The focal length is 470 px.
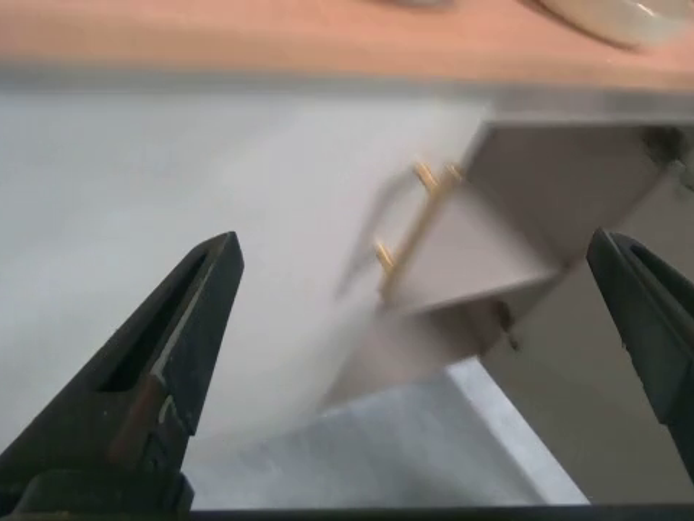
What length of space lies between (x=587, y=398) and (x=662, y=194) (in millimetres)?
346

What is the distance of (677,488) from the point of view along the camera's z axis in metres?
0.635

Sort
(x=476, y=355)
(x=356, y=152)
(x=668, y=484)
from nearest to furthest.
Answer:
(x=356, y=152) < (x=668, y=484) < (x=476, y=355)

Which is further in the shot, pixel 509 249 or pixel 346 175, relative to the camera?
pixel 509 249

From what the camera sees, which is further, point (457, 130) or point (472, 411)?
point (472, 411)

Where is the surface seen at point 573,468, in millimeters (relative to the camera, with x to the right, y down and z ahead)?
(394, 361, 784)

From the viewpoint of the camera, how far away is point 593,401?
724 millimetres

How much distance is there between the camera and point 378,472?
2.731 ft

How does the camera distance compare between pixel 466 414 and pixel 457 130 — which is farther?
pixel 466 414

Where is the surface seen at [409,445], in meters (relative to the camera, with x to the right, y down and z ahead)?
(0.119, 0.346, 0.875)

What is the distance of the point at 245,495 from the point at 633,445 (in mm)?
609

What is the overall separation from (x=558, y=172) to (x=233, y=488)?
0.713 m

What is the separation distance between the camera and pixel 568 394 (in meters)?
0.761

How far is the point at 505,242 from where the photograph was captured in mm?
725

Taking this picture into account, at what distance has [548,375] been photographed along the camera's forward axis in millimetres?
786

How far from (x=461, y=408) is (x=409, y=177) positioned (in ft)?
2.458

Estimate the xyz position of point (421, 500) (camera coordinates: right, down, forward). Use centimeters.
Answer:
(13.4, 42.9, 83.1)

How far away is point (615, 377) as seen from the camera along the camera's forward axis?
0.684 metres

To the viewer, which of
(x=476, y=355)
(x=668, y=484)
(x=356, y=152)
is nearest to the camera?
(x=356, y=152)

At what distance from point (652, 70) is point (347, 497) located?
0.754 metres

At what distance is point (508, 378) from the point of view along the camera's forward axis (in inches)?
34.18

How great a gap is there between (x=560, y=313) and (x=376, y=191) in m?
0.552

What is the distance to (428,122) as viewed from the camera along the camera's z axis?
289mm
